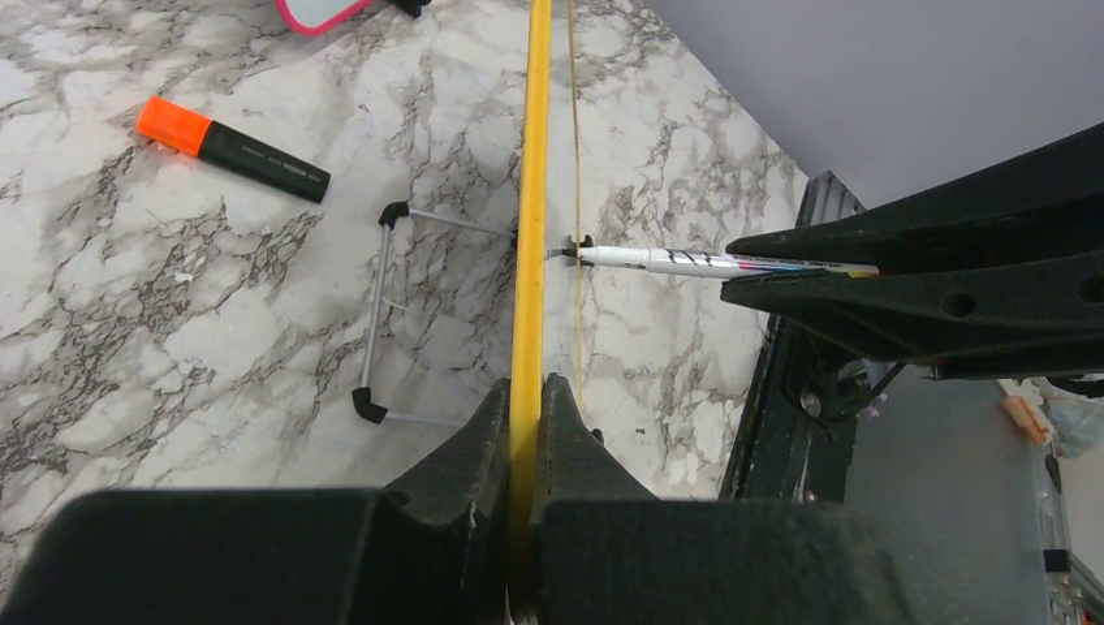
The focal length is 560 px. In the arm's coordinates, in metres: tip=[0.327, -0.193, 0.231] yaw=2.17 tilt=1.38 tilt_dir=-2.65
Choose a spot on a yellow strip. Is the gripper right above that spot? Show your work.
Yellow strip: pixel (534, 136)
Going straight down, the gripper lands at: (350, 506)
Error right in the picture ≈ -0.016 m (as if seen from straight overhead; perspective puts the point's pixel right of the landing spot)
Error up in the picture ≈ 0.056 m
Picture right, in the arm's axes = (cos(yaw), sin(yaw)) = (cos(2.17), sin(2.17)) = (-0.564, 0.826)
Picture up, in the arm's axes = (-sin(yaw), cos(yaw)) = (-0.826, -0.564)
Move = error right × picture right + error up × picture up = -0.016 × (-0.564, 0.826) + 0.056 × (-0.826, -0.564) = (-0.037, -0.045) m
Goal = tip + move = (0.327, -0.193) + (-0.037, -0.045) = (0.290, -0.238) m
Distance to move = √((-0.037)² + (-0.045)²) = 0.058 m
Lined up (within 0.02 m)? 0.058 ≥ 0.02, so no
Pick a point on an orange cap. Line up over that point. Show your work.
Orange cap: pixel (171, 124)
Going straight down, the gripper lands at: (350, 506)
Error right in the picture ≈ -0.140 m
Error up in the picture ≈ 0.196 m
Picture right, in the arm's axes = (cos(yaw), sin(yaw)) = (cos(2.17), sin(2.17)) = (-0.564, 0.826)
Picture up, in the arm's axes = (-sin(yaw), cos(yaw)) = (-0.826, -0.564)
Move = error right × picture right + error up × picture up = -0.140 × (-0.564, 0.826) + 0.196 × (-0.826, -0.564) = (-0.083, -0.226) m
Goal = tip + move = (0.327, -0.193) + (-0.083, -0.226) = (0.244, -0.419) m
Distance to move = √((-0.083)² + (-0.226)²) = 0.241 m
Lined up before moving (within 0.02 m)? 0.241 ≥ 0.02, so no
